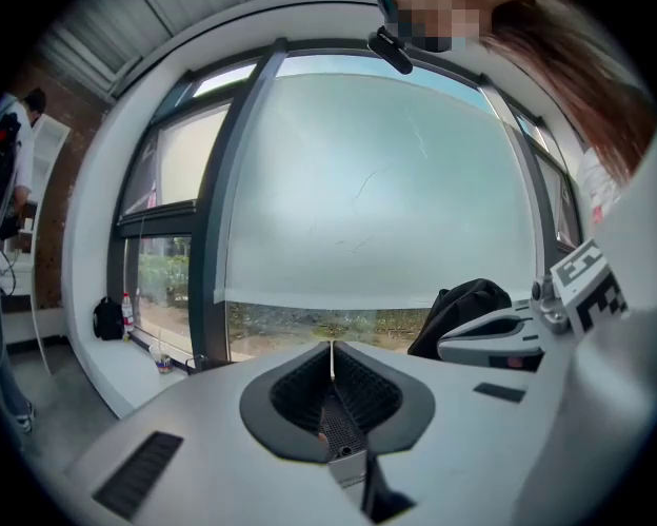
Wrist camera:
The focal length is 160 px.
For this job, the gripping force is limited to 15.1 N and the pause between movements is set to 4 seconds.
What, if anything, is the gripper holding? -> The gripper does not appear to be holding anything.
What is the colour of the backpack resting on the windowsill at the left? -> The backpack on the windowsill is black.
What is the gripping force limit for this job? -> 15.1 N
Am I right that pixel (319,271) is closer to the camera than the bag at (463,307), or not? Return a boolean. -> False
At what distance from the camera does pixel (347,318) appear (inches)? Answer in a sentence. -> It's roughly 21.7 in from the lens.
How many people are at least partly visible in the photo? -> Two people are at least partly visible.
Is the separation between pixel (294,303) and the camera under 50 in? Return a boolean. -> True
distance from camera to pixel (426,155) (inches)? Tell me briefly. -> 21.4 in.
